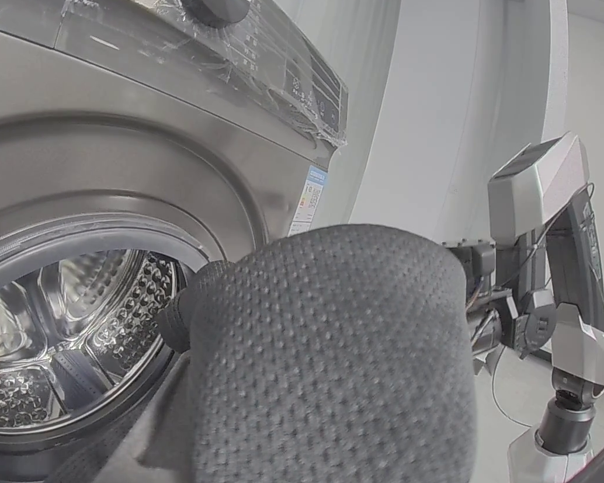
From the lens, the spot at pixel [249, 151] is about 262 mm away.
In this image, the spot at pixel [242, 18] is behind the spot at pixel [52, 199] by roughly 34 mm.
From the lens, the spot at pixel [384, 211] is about 2586 mm away.
